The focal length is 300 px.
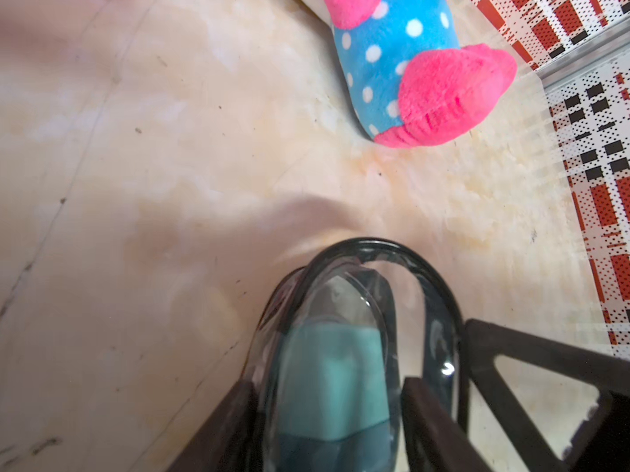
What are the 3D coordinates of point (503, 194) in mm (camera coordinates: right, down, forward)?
(200, -41, 308)

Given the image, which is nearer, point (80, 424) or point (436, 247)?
point (80, 424)

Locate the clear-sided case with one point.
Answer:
(351, 285)

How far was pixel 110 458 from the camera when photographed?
0.094 metres

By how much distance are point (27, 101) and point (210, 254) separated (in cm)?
7.4

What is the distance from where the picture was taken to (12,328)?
0.088m

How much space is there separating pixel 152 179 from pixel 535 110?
0.552 metres

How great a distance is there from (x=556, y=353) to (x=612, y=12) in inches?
26.25

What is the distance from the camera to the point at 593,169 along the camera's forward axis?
0.510 metres

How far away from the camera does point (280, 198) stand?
0.147m

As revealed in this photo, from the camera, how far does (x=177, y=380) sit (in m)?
0.107

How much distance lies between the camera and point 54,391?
9.0 centimetres

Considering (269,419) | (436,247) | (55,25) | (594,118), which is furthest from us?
(594,118)

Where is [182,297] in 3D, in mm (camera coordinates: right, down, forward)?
(-49, 21, 114)

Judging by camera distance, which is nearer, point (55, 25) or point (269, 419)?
point (269, 419)

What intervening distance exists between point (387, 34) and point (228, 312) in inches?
5.57

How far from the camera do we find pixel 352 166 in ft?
0.591

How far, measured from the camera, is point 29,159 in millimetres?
97
